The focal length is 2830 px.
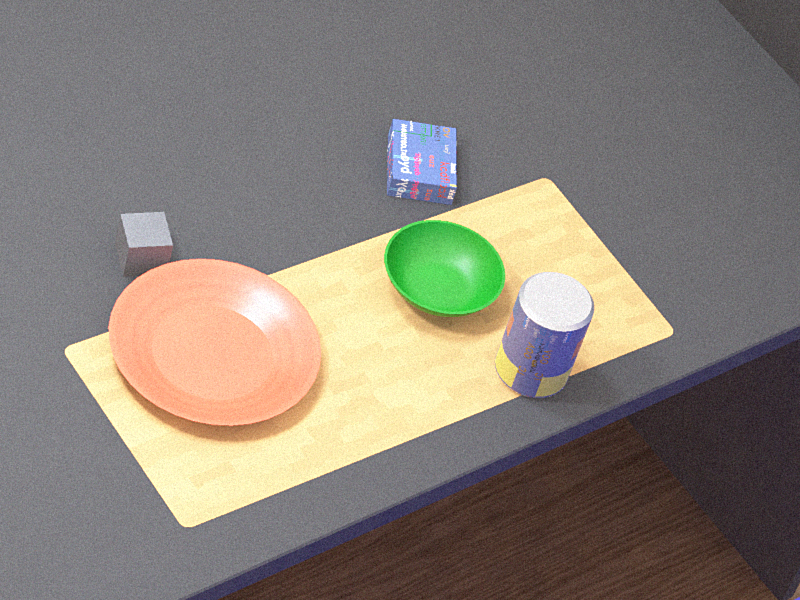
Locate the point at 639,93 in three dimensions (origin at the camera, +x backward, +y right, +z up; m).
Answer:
(-3.063, 0.259, 0.223)

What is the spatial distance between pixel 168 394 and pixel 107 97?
396mm

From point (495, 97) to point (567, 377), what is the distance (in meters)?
0.398

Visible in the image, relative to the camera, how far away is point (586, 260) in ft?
9.460

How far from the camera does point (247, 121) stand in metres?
2.913

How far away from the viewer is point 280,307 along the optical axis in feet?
8.980

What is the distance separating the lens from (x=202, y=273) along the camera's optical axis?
274.3cm

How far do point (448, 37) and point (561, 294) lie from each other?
0.469 metres

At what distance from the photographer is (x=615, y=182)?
2.966 metres

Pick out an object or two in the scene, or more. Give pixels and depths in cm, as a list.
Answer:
- bowl (444, 268): 283.0 cm
- plate (214, 342): 270.6 cm

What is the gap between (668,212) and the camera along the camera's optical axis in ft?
9.689

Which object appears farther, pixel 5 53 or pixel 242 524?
pixel 5 53

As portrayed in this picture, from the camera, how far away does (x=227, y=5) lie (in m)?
3.019

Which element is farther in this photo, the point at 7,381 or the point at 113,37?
the point at 113,37

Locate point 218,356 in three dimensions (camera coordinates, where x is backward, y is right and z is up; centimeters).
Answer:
(-269.6, -17.3, -5.4)

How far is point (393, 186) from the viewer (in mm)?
2874

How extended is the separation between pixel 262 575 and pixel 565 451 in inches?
41.01

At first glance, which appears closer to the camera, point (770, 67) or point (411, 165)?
point (411, 165)
